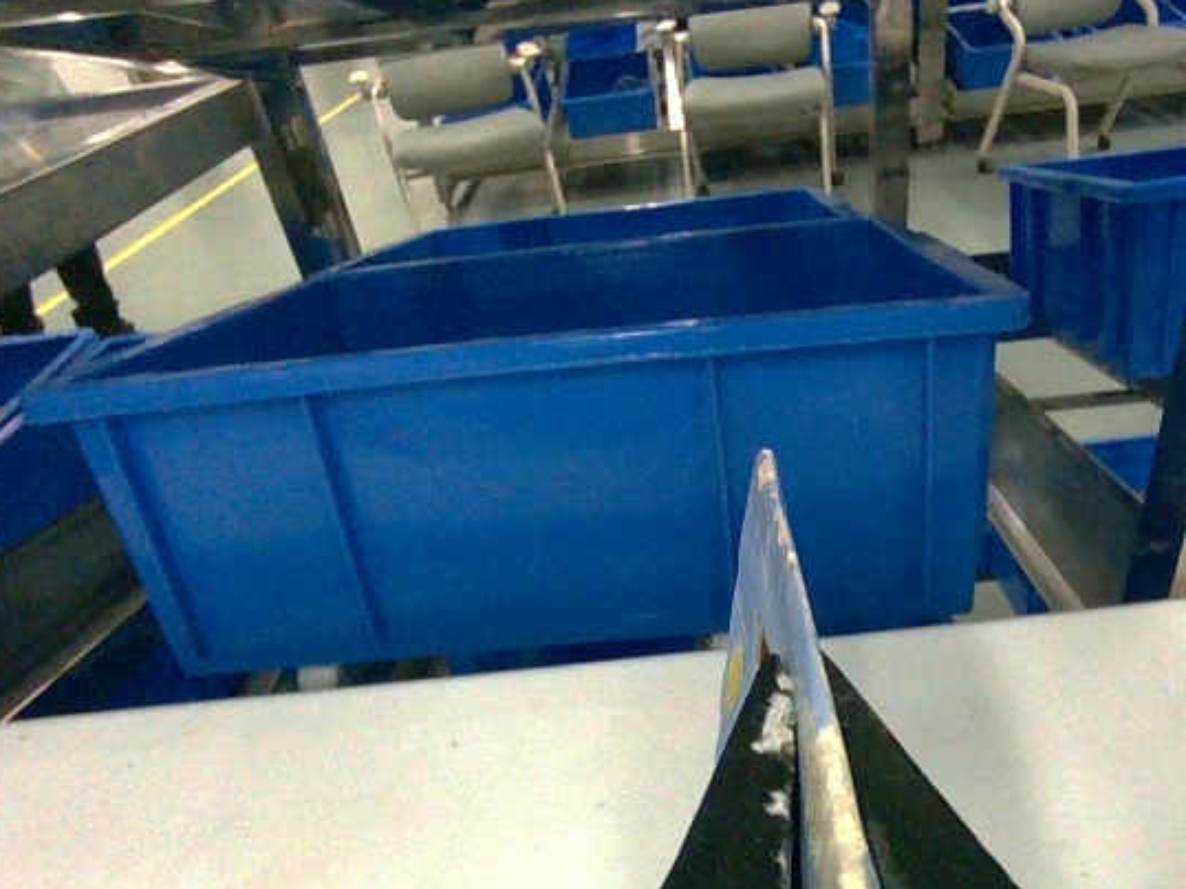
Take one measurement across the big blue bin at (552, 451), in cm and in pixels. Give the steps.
Actual size ≈ 43.4 cm
Edges: (105, 493), (988, 412)
Size in pixels = √((988 − 105)² + (493 − 412)²) = 887 px
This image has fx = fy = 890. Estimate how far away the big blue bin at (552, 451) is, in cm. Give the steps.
Depth = focal length × actual size ÷ size in pixels = 890 × 43.4 ÷ 887 = 43.5 cm
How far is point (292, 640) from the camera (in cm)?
46.9
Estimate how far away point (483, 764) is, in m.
0.355
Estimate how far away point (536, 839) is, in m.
0.325
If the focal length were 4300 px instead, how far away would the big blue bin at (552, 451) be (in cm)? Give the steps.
Depth = focal length × actual size ÷ size in pixels = 4300 × 43.4 ÷ 887 = 210.4 cm
